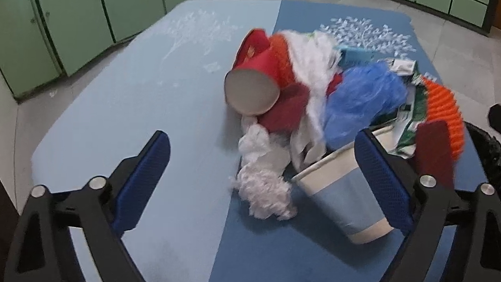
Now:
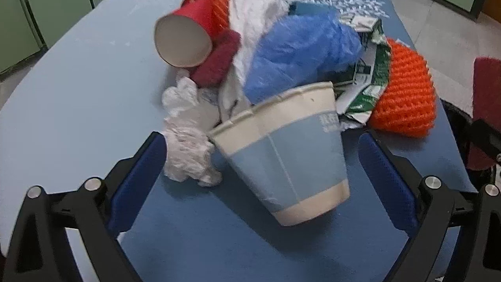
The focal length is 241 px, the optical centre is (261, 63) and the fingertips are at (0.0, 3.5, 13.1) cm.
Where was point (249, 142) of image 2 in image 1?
[332, 181]
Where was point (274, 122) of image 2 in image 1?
[352, 163]
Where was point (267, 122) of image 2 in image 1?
[346, 163]
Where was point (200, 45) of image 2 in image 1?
[268, 95]
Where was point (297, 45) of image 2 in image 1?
[366, 97]
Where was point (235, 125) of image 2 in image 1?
[319, 168]
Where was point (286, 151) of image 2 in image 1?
[362, 185]
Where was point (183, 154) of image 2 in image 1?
[270, 195]
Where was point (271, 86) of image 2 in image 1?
[349, 135]
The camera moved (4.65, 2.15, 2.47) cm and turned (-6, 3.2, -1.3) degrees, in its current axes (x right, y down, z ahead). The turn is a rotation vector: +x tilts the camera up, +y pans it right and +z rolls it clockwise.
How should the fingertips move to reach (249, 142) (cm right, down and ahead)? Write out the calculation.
Same point in image 1: (332, 181)
Lens distortion: too large to triangulate
Depth by eye ≈ 13.6 cm
Right of the camera = (x - centre x) * depth / focal length = (249 - 261) * 13.6 / 241 = -0.7 cm
Down from the camera = (y - centre y) * depth / focal length = (142 - 63) * 13.6 / 241 = 4.5 cm
From the fingertips = (right, down, depth) - fingertips = (-0.7, 4.5, 13.6) - (0.0, 3.5, 13.1) = (-0.7, 1.0, 0.5) cm
Is that point where the fingertips would close? maybe
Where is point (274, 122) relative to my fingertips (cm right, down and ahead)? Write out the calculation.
Same point in image 1: (352, 163)
Lens distortion: too large to triangulate
Depth by eye ≈ 13.6 cm
Right of the camera = (x - centre x) * depth / focal length = (274 - 261) * 13.6 / 241 = 0.7 cm
Down from the camera = (y - centre y) * depth / focal length = (122 - 63) * 13.6 / 241 = 3.3 cm
From the fingertips = (right, down, depth) - fingertips = (0.7, 3.3, 13.6) - (0.0, 3.5, 13.1) = (0.7, -0.2, 0.5) cm
Is that point where the fingertips would close? maybe
